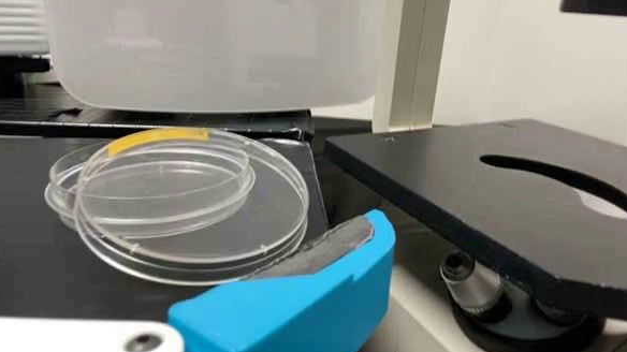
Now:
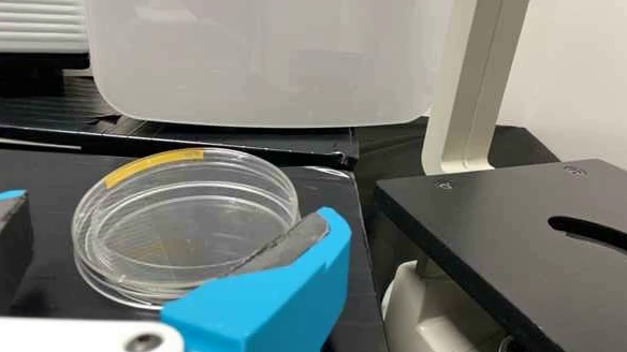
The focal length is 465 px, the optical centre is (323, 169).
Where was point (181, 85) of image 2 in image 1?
[141, 72]
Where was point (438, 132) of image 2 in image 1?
[384, 100]
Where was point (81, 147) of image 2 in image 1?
[42, 136]
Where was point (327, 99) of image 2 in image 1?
[283, 82]
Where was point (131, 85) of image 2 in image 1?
[91, 73]
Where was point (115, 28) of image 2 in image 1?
[73, 18]
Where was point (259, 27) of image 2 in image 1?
[213, 14]
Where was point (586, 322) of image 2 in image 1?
[506, 218]
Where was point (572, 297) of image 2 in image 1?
[496, 204]
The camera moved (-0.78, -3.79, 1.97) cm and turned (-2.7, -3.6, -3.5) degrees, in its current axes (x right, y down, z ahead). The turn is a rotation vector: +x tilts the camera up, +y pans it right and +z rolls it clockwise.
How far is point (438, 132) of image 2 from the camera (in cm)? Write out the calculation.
Match in image 1: (384, 100)
Lens distortion: small
Without the rotation = (384, 100) rotated by (2.7, 3.6, 3.5) degrees = (419, 81)
Shift in y = 81 − 132 = -51 px
Pixels from centre = 81 − 169 = -88 px
Depth = (focal length × move down − pixels from centre × move ahead) / shift = (465 × (-3.79) − (-88) × 1.97) / (-51) = (-1762.35 − (-173.36)) / (-51) = -1588.99 / (-51) = 31.2 cm
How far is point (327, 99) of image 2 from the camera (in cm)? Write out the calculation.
Match in image 1: (283, 82)
Lens distortion: small
Without the rotation = (283, 82) rotated by (2.7, 3.6, 3.5) degrees = (318, 58)
Shift in y = 58 − 99 = -41 px
Pixels from centre = 58 − 169 = -111 px
Depth = (focal length × move down − pixels from centre × move ahead) / shift = (465 × (-3.79) − (-111) × 1.97) / (-41) = (-1762.35 − (-218.67)) / (-41) = -1543.68 / (-41) = 37.7 cm
